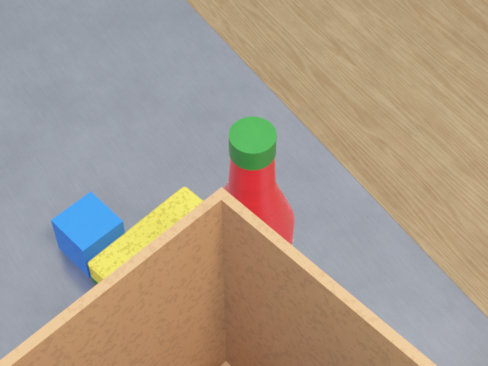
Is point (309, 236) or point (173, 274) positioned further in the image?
point (309, 236)

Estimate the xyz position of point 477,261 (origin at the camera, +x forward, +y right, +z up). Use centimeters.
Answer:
(192.1, 45.8, -15.5)

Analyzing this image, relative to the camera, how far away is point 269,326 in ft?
2.155

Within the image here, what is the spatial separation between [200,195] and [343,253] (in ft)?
0.450

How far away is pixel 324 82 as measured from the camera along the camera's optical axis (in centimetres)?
220.4

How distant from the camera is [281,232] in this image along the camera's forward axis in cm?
66.7

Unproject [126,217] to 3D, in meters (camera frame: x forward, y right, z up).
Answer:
(0.853, -0.103, -0.030)

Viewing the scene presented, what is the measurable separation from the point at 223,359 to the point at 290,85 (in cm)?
148.7

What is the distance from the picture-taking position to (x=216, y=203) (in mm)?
592

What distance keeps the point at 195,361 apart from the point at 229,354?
1.52 inches

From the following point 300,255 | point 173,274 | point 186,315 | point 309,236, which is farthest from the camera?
point 309,236

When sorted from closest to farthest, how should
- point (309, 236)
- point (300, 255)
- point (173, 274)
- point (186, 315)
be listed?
1. point (300, 255)
2. point (173, 274)
3. point (186, 315)
4. point (309, 236)

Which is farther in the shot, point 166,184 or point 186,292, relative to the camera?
point 166,184

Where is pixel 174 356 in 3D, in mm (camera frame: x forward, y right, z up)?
(687, -48, -122)

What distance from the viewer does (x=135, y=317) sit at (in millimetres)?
604

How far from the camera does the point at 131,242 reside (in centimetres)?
80.5

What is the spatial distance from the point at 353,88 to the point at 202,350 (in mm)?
1539

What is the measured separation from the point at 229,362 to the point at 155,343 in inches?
5.05

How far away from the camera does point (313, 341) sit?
0.616 meters

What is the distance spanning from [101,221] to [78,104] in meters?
0.173

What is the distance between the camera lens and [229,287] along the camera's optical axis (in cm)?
66.8

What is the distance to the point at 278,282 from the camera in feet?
1.977
